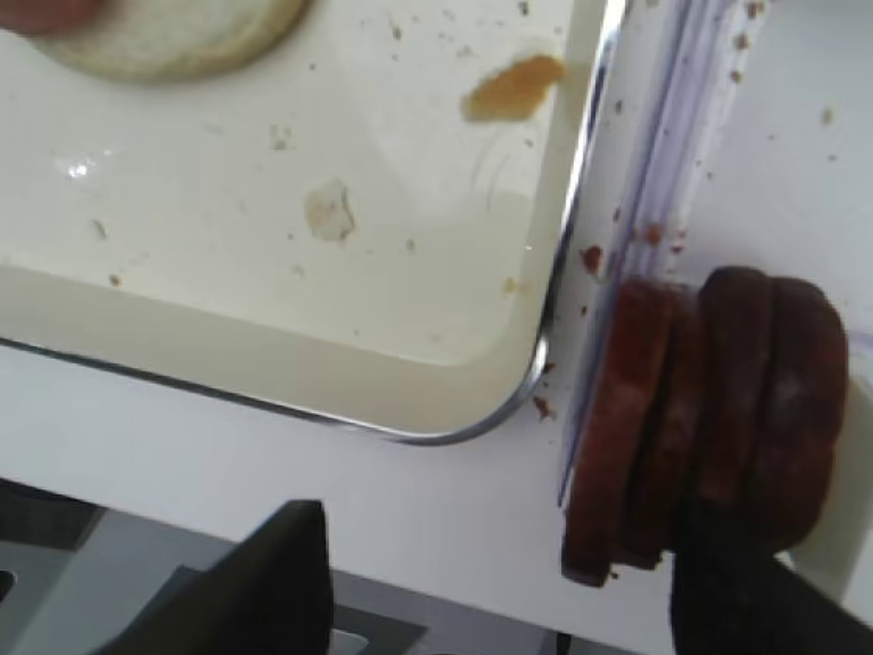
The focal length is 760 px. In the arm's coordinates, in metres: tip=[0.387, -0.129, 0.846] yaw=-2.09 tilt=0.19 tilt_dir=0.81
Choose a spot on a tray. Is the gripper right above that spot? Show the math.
Tray: pixel (164, 261)
Going straight down, the gripper lands at: (556, 381)
Error right in the image ≈ -0.101 m
Error up in the image ≈ 0.028 m
Image right, in the arm's axes = (cos(yaw), sin(yaw)) = (cos(-2.09), sin(-2.09)) = (-0.496, -0.868)
Image up, in the arm's axes = (-sin(yaw), cos(yaw)) = (0.868, -0.496)
Move = error right · image right + error up · image up = -0.101 · (-0.496, -0.868) + 0.028 · (0.868, -0.496) = (0.074, 0.074) m
Goal = tip + move = (0.387, -0.129) + (0.074, 0.074) = (0.461, -0.055) m
Distance to move = √(0.074² + 0.074²) = 0.105 m
Lined up (within 0.02 m)? 0.105 ≥ 0.02, so no
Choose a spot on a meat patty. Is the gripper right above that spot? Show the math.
Meat patty: pixel (643, 312)
Going straight down, the gripper lands at: (556, 381)
Error right in the image ≈ 0.020 m
Error up in the image ≈ 0.034 m
Image right, in the arm's axes = (cos(yaw), sin(yaw)) = (cos(-2.09), sin(-2.09)) = (-0.496, -0.868)
Image up, in the arm's axes = (-sin(yaw), cos(yaw)) = (0.868, -0.496)
Move = error right · image right + error up · image up = 0.020 · (-0.496, -0.868) + 0.034 · (0.868, -0.496) = (0.020, -0.034) m
Goal = tip + move = (0.387, -0.129) + (0.020, -0.034) = (0.407, -0.163) m
Distance to move = √(0.020² + (-0.034)²) = 0.039 m
Lined up (within 0.02 m)? 0.039 ≥ 0.02, so no
